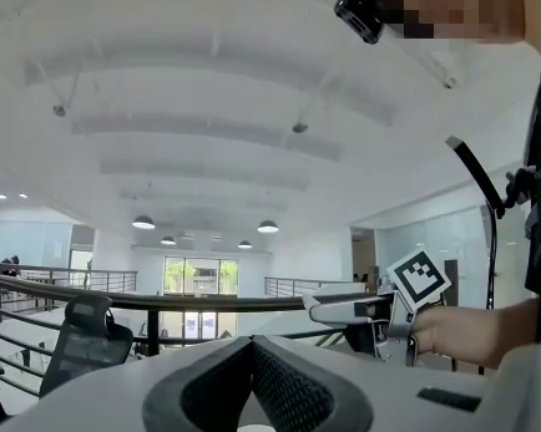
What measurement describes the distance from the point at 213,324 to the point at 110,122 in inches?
343.21

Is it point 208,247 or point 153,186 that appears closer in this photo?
point 153,186

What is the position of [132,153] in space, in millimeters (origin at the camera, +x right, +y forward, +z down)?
(-3286, 3883, -1623)

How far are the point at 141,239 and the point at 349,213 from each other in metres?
7.270

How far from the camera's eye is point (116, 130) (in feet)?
9.627

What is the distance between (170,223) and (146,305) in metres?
6.787

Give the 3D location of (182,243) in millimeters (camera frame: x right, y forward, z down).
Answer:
(-3424, 6827, 1021)

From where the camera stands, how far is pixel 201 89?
2675 millimetres

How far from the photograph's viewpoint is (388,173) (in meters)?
3.162

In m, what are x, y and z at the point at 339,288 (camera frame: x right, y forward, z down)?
(1.319, 3.291, 1.325)

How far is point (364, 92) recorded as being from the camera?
2610mm

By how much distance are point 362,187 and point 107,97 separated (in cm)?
502.3

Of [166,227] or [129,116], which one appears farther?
[166,227]

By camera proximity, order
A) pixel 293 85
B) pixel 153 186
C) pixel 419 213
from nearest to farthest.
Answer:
pixel 293 85 < pixel 419 213 < pixel 153 186

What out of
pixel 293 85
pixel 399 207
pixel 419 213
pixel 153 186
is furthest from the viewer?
pixel 153 186

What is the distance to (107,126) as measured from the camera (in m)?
2.855

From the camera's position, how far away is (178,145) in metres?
3.868

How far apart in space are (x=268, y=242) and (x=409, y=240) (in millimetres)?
5038

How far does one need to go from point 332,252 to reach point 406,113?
11.052 ft

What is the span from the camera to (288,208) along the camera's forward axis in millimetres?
6801

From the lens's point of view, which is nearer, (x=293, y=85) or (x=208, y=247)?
(x=293, y=85)

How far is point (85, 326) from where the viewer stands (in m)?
0.489

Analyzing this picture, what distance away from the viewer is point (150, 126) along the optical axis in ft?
10.319
